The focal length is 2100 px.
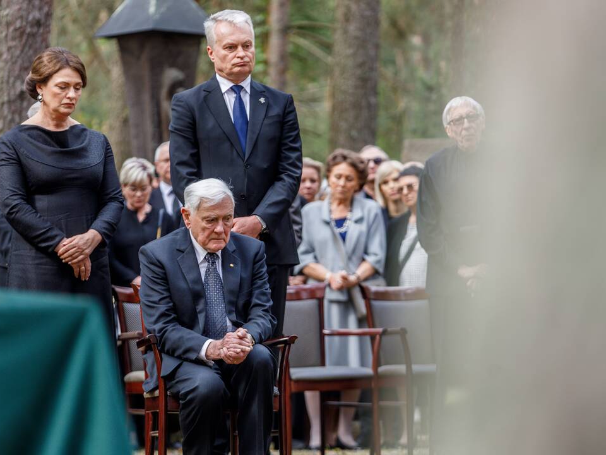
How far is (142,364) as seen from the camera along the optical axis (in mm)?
13346

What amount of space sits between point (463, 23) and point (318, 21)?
18.1 meters

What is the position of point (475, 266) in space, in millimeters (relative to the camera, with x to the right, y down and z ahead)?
(363, 83, 4408)

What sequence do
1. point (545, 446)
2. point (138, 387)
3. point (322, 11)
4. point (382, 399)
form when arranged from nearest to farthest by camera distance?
point (545, 446)
point (138, 387)
point (382, 399)
point (322, 11)

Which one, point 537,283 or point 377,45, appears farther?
point 377,45

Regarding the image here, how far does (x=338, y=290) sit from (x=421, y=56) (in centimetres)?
3456

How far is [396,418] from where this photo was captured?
1588cm

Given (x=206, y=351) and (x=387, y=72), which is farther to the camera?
(x=387, y=72)

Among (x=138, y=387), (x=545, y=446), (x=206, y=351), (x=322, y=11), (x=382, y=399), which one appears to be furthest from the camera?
(x=322, y=11)

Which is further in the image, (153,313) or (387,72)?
(387,72)

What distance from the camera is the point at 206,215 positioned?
10.1m

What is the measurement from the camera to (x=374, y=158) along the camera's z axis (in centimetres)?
1913

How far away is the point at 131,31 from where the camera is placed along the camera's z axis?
69.1 ft

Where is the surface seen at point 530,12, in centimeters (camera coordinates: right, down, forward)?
(37, -35, 338)

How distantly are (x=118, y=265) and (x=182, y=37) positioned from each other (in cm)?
705

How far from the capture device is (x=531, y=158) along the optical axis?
341 cm

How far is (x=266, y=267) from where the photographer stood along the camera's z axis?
34.8 ft

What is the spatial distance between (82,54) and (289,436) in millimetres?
30027

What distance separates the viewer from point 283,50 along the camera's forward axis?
3656 cm

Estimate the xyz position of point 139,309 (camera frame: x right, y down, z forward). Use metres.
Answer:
(-1.02, 0.51, 13.10)

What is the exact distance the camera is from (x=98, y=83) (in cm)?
4263

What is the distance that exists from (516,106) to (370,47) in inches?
1023

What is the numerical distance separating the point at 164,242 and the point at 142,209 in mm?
5096
